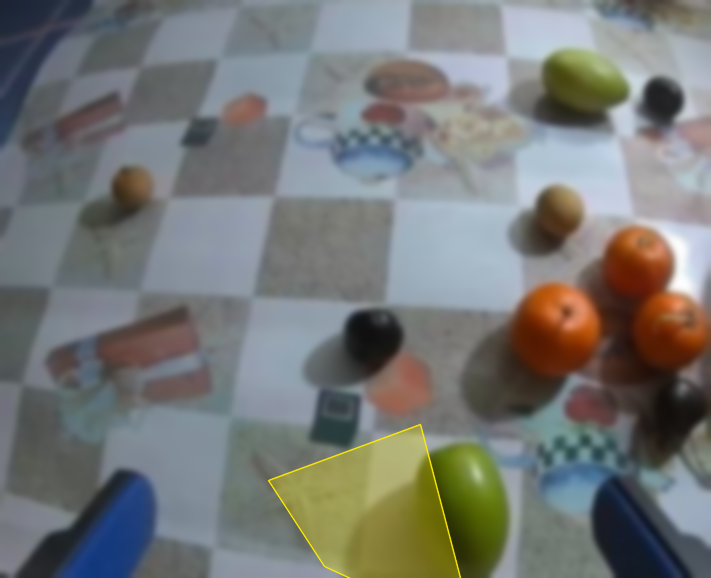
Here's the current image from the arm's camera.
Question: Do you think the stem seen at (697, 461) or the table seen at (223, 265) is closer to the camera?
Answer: The closer one is the stem.

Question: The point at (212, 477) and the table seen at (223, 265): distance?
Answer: Roughly 11.1 centimeters in a straight line.

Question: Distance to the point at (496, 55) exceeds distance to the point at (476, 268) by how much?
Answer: That's about 6.5 centimeters.

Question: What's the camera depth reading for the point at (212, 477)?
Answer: The depth is 22.7 centimeters.

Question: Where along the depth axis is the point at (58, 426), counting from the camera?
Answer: 24.5 centimeters, roughly.

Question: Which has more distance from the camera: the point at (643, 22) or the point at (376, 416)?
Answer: The point at (643, 22) is further away.

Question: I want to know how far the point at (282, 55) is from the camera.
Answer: Roughly 34.6 centimeters from the viewpoint.

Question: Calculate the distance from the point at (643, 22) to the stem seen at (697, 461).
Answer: It's about 33.2 centimeters.

